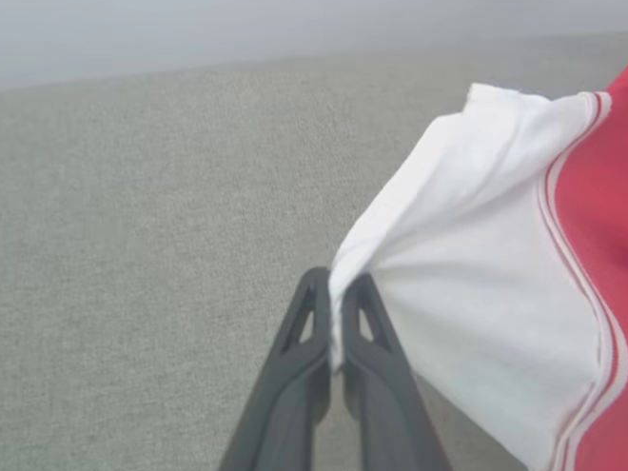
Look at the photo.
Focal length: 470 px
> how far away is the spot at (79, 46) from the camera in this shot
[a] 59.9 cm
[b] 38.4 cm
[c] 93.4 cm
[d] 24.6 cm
[a] 59.9 cm
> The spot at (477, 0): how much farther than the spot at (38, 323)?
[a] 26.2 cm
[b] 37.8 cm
[b] 37.8 cm
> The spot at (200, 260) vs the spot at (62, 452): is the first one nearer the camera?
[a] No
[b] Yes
[a] No
